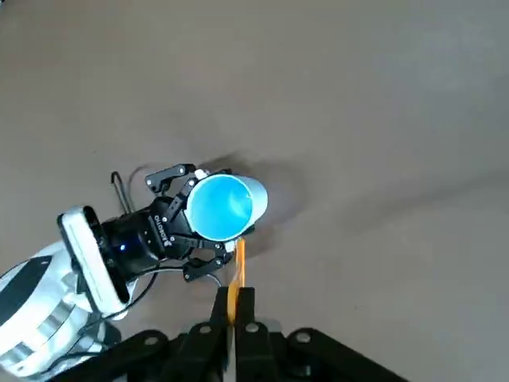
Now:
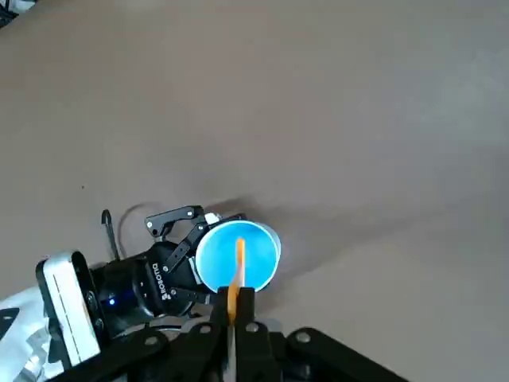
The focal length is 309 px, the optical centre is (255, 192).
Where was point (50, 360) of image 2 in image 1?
[78, 292]
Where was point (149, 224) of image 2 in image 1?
[149, 182]
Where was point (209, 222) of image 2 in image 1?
[199, 178]
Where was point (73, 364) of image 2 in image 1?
[94, 294]
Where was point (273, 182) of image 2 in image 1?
[258, 138]
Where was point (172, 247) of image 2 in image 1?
[169, 201]
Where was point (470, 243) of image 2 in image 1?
[437, 186]
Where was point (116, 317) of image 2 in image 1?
[127, 260]
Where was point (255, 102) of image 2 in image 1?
[237, 61]
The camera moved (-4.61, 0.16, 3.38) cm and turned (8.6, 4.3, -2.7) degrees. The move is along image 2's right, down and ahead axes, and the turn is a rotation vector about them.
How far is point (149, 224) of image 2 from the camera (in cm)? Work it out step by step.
Same point in image 1: (149, 182)
Lens distortion: small
Corrected for the turn = (149, 182) rotated by (-8.6, -4.3, 2.7) degrees = (121, 223)
Disparity in x = 121 − 149 = -28 px
Pixels from centre = 121 − 255 = -134 px
Depth = (focal length × move right − pixels from centre × move ahead) / disparity = (309 × (-4.61) − (-134) × 3.38) / (-28) = (-1424.49 − (-452.92)) / (-28) = -971.57 / (-28) = 34.7 cm
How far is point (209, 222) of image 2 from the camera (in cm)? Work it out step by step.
Same point in image 1: (199, 178)
Lens distortion: small
Corrected for the turn = (199, 178) rotated by (-8.6, -4.3, 2.7) degrees = (174, 221)
Disparity in x = 174 − 209 = -35 px
Pixels from centre = 174 − 255 = -81 px
Depth = (focal length × move right − pixels from centre × move ahead) / disparity = (309 × (-4.61) − (-81) × 3.38) / (-35) = (-1424.49 − (-273.78)) / (-35) = -1150.71 / (-35) = 32.9 cm
